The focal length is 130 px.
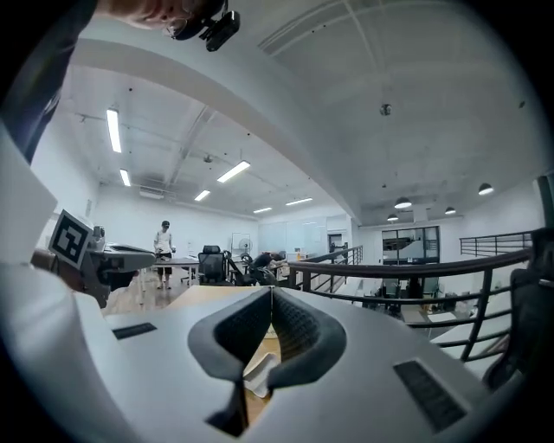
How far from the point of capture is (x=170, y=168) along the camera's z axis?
325.0cm

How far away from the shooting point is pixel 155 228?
13.301ft

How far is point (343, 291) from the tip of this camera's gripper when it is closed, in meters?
3.177

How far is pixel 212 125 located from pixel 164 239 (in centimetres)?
290.7

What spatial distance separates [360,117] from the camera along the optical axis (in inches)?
75.03

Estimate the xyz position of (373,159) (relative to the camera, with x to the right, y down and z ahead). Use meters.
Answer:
(2.923, -1.895, 3.115)

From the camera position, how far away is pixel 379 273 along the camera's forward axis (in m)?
0.678

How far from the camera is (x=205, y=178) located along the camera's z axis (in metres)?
4.371

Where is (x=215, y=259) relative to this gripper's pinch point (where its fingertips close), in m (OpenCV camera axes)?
(-1.147, 0.638, 2.230)

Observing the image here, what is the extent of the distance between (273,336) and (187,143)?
3.557 meters

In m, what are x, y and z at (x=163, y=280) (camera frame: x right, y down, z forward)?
(-3.044, 1.566, 2.733)

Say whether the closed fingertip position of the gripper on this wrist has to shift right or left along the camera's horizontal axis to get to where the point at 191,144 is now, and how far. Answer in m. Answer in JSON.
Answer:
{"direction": "left", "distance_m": 1.902}

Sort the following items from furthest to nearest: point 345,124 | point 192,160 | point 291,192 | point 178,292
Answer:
point 291,192, point 192,160, point 178,292, point 345,124

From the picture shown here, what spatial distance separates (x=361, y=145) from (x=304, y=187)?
9.441 ft

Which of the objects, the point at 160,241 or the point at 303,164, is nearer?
the point at 303,164

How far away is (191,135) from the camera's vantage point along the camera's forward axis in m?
2.157

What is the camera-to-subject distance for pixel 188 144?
237.2cm

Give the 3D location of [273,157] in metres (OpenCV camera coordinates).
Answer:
(-0.057, -1.869, 3.443)

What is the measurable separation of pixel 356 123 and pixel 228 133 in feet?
9.074

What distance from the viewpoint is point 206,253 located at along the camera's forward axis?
2292 millimetres

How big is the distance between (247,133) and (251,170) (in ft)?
5.030

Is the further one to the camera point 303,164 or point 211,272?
point 211,272

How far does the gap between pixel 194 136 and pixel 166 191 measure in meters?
3.029

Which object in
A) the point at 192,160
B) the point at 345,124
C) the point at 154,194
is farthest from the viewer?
the point at 154,194

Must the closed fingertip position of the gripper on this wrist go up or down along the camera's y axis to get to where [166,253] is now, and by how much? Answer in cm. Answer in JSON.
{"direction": "down", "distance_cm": 70.9}

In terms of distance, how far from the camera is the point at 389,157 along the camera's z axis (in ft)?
9.358

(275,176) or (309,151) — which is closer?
(309,151)
